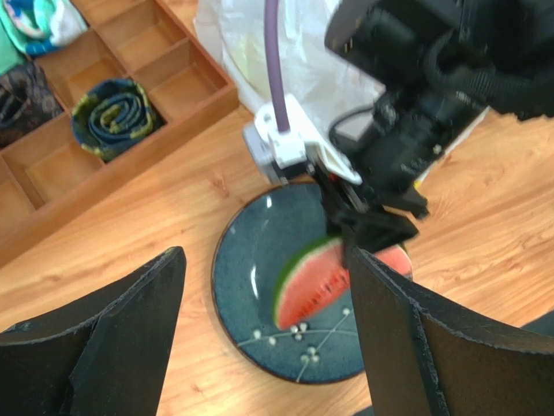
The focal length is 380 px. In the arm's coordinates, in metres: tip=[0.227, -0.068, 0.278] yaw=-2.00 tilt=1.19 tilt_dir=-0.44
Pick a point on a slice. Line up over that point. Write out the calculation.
Slice: at (309, 282)
Where the gripper would land: (266, 305)
Gap right in the image: about 0.040 m
Gap up in the image: about 0.017 m
Image right, in the arm's axes = (cos(yaw), sin(yaw)) = (cos(-2.00), sin(-2.00)) = (-0.416, -0.909)
Image up, in the arm's axes = (-sin(yaw), cos(yaw)) = (0.909, -0.416)
Move = gap right * image right + gap up * image up = 0.040 * (-0.416, -0.909) + 0.017 * (0.909, -0.416) = (-0.001, -0.043) m
Goal = tip + move = (0.227, -0.068) + (-0.001, -0.043) = (0.226, -0.111) m
Distance to move = sqrt((-0.001)^2 + (-0.043)^2) = 0.043 m
Lined up to begin with (within 0.02 m)? 0.043 >= 0.02, so no
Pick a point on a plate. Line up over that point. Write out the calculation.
Plate: at (258, 286)
Where the gripper would land: (266, 305)
Gap right in the image: about -0.008 m
Gap up in the image: about 0.020 m
Image right, in the arm's axes = (cos(yaw), sin(yaw)) = (cos(-2.00), sin(-2.00)) = (-0.416, -0.909)
Image up, in the arm's axes = (-sin(yaw), cos(yaw)) = (0.909, -0.416)
Move = gap right * image right + gap up * image up = -0.008 * (-0.416, -0.909) + 0.020 * (0.909, -0.416) = (0.022, -0.001) m
Goal = tip + move = (0.227, -0.068) + (0.022, -0.001) = (0.249, -0.069) m
Distance to move = sqrt(0.022^2 + (-0.001)^2) = 0.022 m
Lined up to begin with (within 0.02 m)? 0.022 >= 0.02, so no
